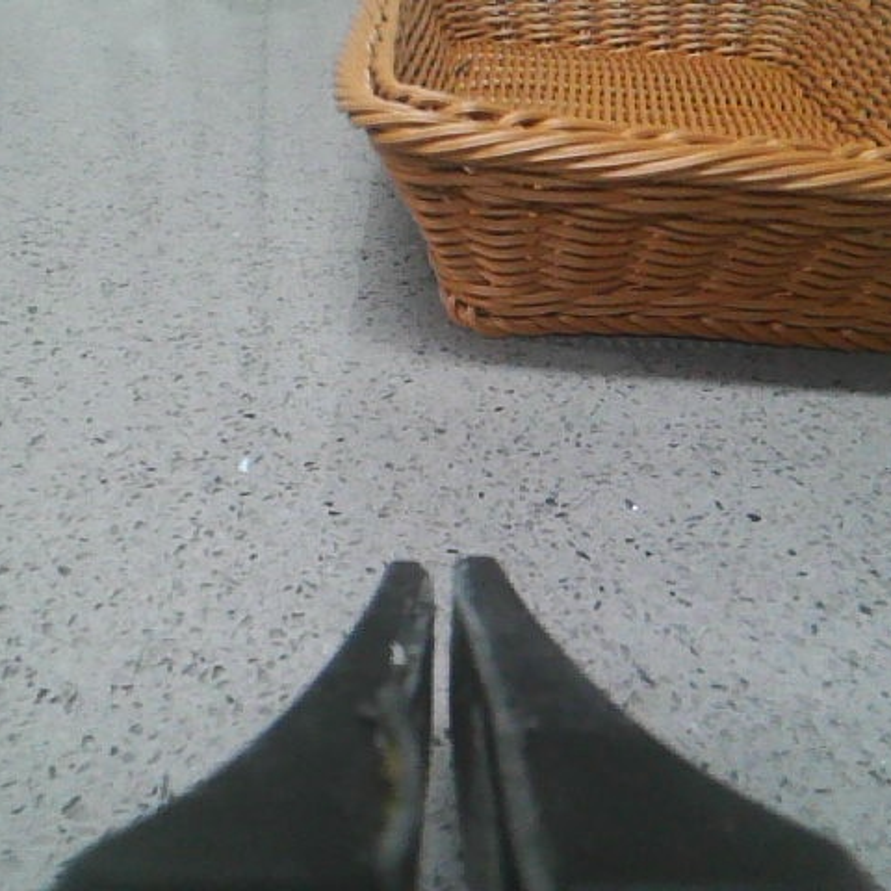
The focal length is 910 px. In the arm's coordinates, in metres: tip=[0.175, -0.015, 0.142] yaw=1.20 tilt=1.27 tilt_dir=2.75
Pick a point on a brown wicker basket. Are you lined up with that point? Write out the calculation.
Brown wicker basket: at (719, 177)
Going straight down, the gripper lands at: (407, 825)
Gap right in the picture ≈ 0.058 m
Gap up in the picture ≈ 0.117 m
Picture right, in the arm's axes = (cos(yaw), sin(yaw)) = (cos(1.20), sin(1.20)) = (0.362, 0.932)
Picture up, in the arm's axes = (-sin(yaw), cos(yaw)) = (-0.932, 0.362)
Move = gap right × picture right + gap up × picture up = 0.058 × (0.362, 0.932) + 0.117 × (-0.932, 0.362) = (-0.088, 0.096) m
Goal = tip + move = (0.175, -0.015) + (-0.088, 0.096) = (0.087, 0.081) m
Length of the move = √((-0.088)² + 0.096²) = 0.130 m
Lined up (within 0.02 m)? 0.130 ≥ 0.02, so no
